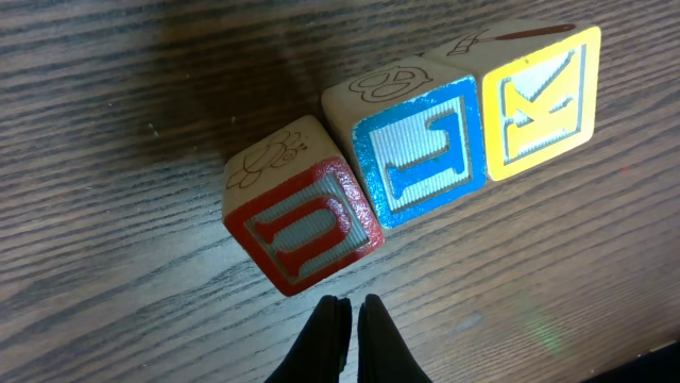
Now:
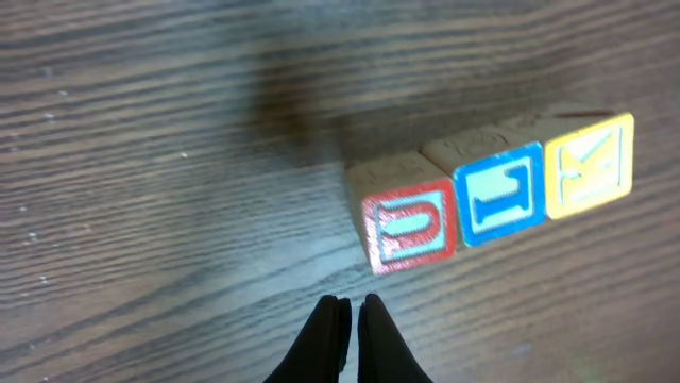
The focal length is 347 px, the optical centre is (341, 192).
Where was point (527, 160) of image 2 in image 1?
[456, 102]
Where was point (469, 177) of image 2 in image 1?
[375, 134]
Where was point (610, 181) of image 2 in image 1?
[568, 125]
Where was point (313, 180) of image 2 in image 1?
[173, 150]
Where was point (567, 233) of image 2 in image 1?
[517, 191]
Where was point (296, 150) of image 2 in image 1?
[136, 108]
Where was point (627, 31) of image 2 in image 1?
out of view
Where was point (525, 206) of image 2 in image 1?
[458, 168]
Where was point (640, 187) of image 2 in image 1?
[598, 130]
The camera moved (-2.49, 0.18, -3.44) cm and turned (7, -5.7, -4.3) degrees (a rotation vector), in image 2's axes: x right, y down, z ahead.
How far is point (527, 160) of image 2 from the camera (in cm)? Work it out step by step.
Same point in image 1: (456, 102)
Lens distortion: small
Without the rotation = (456, 102) rotated by (-7, 5.7, 4.3) degrees = (498, 154)
Parallax in x = 498 - 527 = -29 px
Pixels from centre = 498 - 341 = 157 px
Depth = (focal length · move right - pixels from centre · move ahead) / parallax = (347 · (-2.49) - 157 · (-3.44)) / (-29) = (-864.03 - (-540.08)) / (-29) = -323.95 / (-29) = 11.2 cm
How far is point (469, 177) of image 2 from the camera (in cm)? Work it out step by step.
Same point in image 1: (375, 134)
Lens distortion: small
Without the rotation = (375, 134) rotated by (-7, 5.7, 4.3) degrees = (412, 180)
Parallax in x = 412 - 469 = -57 px
Pixels from centre = 412 - 341 = 71 px
Depth = (focal length · move right - pixels from centre · move ahead) / parallax = (347 · (-2.49) - 71 · (-3.44)) / (-57) = (-864.03 - (-244.24)) / (-57) = -619.79 / (-57) = 10.9 cm
